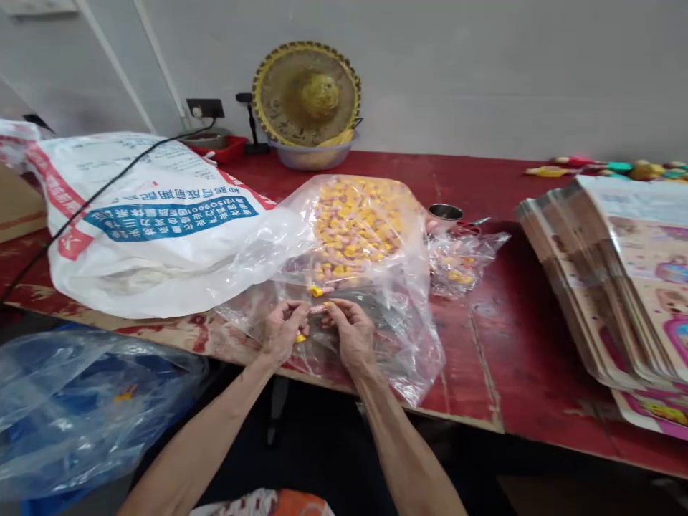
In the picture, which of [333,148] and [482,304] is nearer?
[482,304]

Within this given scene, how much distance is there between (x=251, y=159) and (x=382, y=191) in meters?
0.742

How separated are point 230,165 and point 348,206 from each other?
0.735m

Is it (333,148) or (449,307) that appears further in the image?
(333,148)

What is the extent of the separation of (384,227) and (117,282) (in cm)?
63.2

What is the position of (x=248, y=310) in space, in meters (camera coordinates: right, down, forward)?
(-0.188, 0.142, 0.415)

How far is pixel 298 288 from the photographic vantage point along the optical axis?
0.462 meters

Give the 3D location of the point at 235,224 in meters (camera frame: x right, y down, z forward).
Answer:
(-0.247, -0.105, 0.472)

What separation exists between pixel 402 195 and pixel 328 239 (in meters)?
0.258

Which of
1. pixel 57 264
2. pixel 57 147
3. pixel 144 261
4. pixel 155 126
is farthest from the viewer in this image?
pixel 155 126

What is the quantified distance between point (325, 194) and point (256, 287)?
0.382 meters

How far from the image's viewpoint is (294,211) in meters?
0.480

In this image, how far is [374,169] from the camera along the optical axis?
945 mm

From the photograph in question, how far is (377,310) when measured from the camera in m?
0.469

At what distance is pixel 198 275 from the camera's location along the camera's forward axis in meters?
0.453

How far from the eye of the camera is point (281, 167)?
36.90 inches

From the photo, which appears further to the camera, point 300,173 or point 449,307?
point 300,173

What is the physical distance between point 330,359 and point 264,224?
14.39 inches

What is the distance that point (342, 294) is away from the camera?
476mm

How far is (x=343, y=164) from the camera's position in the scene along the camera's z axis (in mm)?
942

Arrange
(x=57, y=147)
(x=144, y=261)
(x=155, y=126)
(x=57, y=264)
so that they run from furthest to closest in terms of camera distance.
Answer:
(x=155, y=126), (x=57, y=147), (x=144, y=261), (x=57, y=264)

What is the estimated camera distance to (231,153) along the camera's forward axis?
87.0cm

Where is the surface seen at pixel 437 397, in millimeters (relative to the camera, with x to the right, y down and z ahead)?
(137, 284, 388)
